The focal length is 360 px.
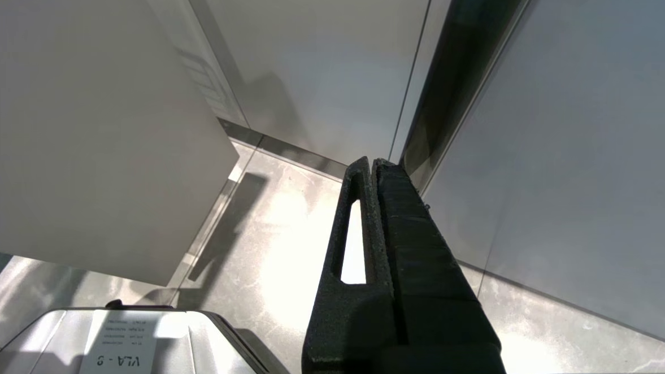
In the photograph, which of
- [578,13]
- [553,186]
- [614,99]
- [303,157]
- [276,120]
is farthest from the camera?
[303,157]

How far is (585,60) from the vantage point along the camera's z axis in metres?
0.225

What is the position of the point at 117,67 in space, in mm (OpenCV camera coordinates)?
(-233, -130, 402)

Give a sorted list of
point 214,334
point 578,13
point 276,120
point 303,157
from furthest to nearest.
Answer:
1. point 303,157
2. point 276,120
3. point 214,334
4. point 578,13

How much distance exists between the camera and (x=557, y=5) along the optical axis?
8.05 inches

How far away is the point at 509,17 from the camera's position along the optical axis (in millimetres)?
235

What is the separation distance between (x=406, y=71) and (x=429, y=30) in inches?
2.49

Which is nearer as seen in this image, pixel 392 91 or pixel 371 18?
pixel 371 18

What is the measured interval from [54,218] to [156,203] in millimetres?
174

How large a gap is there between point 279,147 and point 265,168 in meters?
0.064

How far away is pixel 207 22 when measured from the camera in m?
0.506

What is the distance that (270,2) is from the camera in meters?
0.416

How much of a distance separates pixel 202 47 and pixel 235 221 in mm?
393

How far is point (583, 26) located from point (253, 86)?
501 mm

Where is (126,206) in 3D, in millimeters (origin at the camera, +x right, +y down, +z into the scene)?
(-279, 27, 504)

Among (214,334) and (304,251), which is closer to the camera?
(214,334)

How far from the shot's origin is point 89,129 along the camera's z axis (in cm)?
39.7

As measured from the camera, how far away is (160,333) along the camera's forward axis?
1.719 ft

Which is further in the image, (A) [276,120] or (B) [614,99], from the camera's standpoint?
(A) [276,120]

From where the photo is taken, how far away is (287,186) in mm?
856

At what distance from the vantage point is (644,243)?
14.74 inches

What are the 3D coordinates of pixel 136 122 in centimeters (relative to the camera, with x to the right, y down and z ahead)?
(-24.4, -8.0, 46.0)

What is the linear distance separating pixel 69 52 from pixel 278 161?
0.553m
